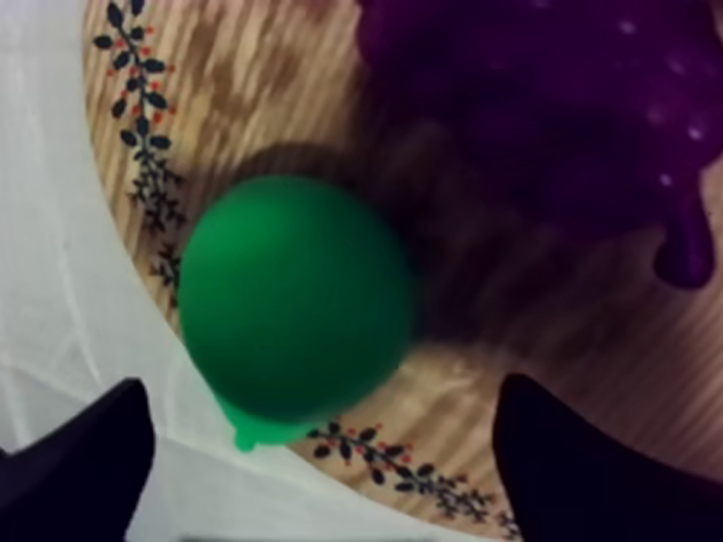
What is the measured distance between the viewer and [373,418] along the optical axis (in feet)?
0.630

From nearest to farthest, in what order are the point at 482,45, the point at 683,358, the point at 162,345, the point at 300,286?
the point at 482,45 < the point at 300,286 < the point at 683,358 < the point at 162,345

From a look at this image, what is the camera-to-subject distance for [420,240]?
6.56 inches

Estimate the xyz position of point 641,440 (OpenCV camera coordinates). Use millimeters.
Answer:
(96, 57, 168)

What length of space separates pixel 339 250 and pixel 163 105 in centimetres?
8.3

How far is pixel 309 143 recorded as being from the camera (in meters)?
0.164

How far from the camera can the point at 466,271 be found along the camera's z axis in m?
0.166

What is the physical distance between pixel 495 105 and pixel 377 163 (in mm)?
65

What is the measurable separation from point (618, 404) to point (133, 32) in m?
0.198

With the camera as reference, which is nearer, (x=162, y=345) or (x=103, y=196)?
(x=103, y=196)

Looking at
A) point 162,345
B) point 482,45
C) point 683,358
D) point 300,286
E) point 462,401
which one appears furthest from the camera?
point 162,345

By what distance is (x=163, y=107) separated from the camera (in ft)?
0.543

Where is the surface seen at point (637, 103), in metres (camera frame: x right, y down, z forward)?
(0.049, -0.030, 0.088)

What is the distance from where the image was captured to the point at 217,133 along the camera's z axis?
0.167 m

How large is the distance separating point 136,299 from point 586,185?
178mm

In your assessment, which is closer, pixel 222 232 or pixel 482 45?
pixel 482 45

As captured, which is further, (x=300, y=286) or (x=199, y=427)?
(x=199, y=427)

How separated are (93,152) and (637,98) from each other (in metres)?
0.168

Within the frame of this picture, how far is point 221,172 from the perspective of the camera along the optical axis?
0.171m

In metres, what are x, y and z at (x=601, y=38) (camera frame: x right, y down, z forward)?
(0.042, -0.041, 0.086)

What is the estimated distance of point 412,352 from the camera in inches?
7.15

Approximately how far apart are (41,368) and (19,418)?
65 mm

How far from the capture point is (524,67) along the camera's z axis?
9.3 cm
